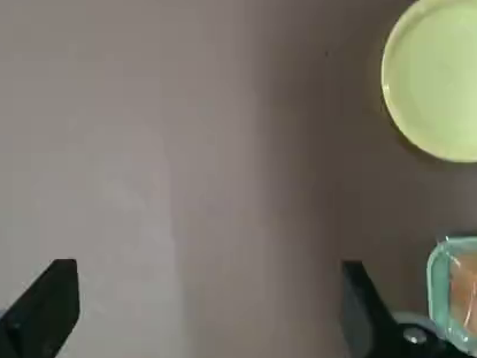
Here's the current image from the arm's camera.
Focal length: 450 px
### Quick sanity check: is the yellow plate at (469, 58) closer than 20 cm to the end effector tips?
no

